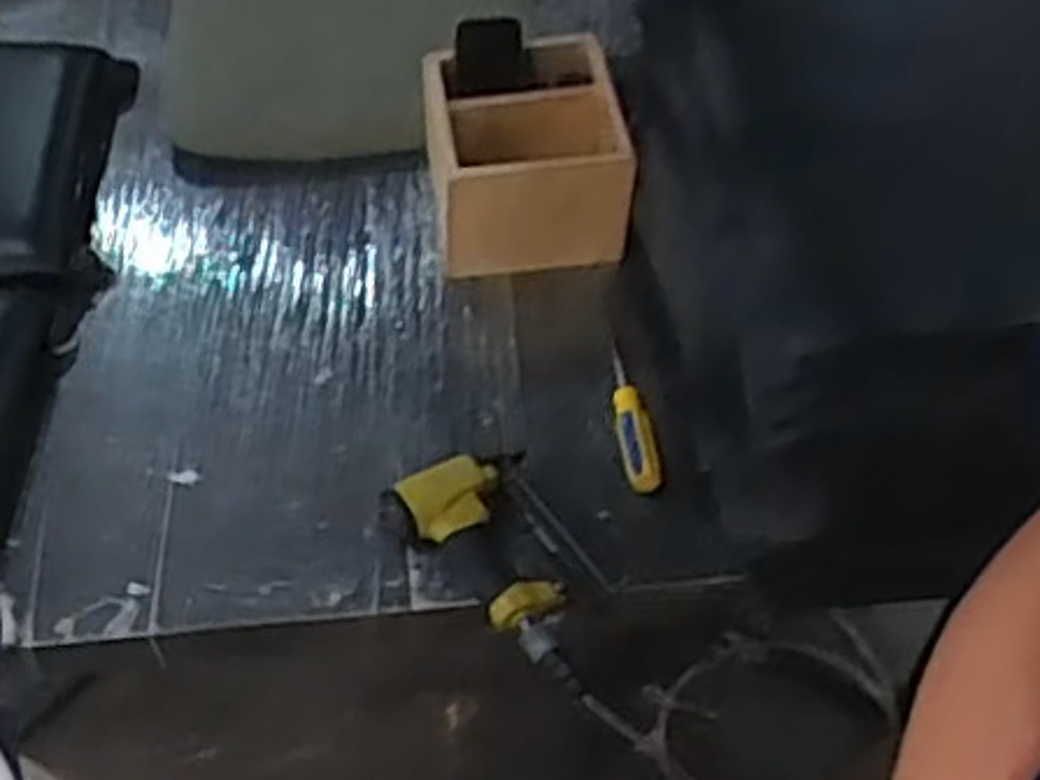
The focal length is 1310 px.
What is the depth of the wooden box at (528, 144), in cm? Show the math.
Edges: (534, 40), (534, 273)
True size across the line of sight ≈ 25.8 cm
Size in the image = 273 - 40 = 233 px
Distance = focal length * true size / size in the image = 1310 * 25.8 / 233 = 145.1 cm
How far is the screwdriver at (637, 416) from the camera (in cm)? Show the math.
Edges: (614, 351), (650, 495)
True size across the line of sight ≈ 14.6 cm
Size in the image = sqrt((650 - 614)^2 + (495 - 351)^2) = 148 px
Distance = focal length * true size / size in the image = 1310 * 14.6 / 148 = 129.2 cm
